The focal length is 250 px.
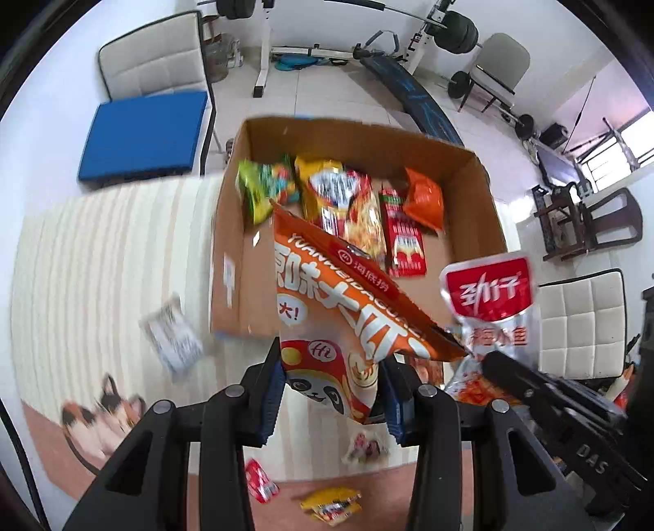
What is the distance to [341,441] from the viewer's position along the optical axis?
275 millimetres

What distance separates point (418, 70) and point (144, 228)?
224.7 centimetres

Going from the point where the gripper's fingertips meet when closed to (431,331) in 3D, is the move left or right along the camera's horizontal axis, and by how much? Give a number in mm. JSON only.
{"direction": "right", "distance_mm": 37}

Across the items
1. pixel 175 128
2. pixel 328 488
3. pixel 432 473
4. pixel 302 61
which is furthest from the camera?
pixel 302 61

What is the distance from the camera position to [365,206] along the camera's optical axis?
0.31 meters

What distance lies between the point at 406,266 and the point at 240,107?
1473 mm

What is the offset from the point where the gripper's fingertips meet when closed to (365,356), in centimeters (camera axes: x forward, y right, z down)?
(-4.6, 1.3, -0.7)

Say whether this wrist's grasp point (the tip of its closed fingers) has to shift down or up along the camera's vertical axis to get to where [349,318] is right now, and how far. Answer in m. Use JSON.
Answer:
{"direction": "up", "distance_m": 0.020}

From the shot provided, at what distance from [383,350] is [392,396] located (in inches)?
0.70

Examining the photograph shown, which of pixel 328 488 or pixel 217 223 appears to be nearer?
pixel 217 223

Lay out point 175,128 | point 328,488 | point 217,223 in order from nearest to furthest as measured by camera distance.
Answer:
point 217,223, point 328,488, point 175,128

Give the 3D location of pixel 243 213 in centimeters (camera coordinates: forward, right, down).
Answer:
(28.8, -10.5, -7.6)

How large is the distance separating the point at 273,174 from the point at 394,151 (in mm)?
167

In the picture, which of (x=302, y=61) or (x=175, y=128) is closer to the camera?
(x=175, y=128)

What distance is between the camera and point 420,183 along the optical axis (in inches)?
12.59

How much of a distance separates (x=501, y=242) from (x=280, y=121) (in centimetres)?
31.6

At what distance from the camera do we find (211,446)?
0.05 meters

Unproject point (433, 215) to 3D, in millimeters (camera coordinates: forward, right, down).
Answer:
(323, 146, -84)

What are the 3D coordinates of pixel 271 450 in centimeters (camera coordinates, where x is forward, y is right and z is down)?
(25.8, -7.3, 22.3)

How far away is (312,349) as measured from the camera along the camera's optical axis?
9.4 centimetres

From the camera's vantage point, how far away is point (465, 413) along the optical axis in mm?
64

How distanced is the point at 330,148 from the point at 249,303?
8.72 inches

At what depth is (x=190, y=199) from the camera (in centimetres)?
30.7

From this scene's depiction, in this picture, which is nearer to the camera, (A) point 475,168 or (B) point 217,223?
(B) point 217,223

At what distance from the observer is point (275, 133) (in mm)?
270

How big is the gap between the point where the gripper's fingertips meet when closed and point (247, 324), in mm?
181

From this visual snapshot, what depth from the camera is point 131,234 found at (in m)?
0.28
